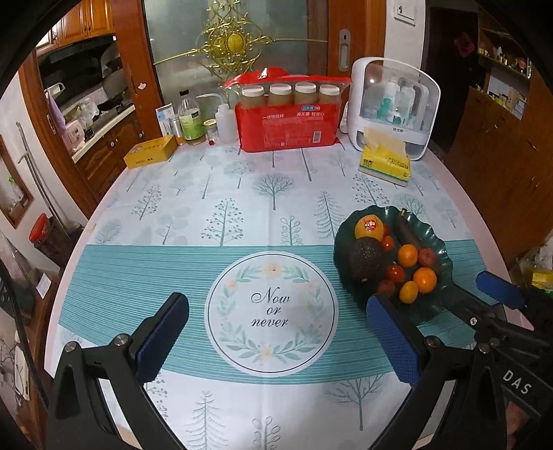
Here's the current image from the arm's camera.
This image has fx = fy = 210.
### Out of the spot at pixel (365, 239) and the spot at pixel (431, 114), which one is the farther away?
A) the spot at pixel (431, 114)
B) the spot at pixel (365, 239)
A

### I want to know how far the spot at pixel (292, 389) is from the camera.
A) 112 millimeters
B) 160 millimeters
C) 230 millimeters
C

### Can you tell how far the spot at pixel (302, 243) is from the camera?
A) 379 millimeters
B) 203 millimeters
A

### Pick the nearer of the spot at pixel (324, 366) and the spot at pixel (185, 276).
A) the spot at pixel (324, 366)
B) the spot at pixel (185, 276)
A

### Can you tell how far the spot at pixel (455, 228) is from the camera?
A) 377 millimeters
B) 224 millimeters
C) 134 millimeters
A

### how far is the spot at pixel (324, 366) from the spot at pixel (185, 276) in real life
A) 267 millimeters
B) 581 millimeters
A

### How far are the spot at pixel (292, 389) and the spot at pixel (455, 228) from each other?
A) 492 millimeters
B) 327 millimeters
A

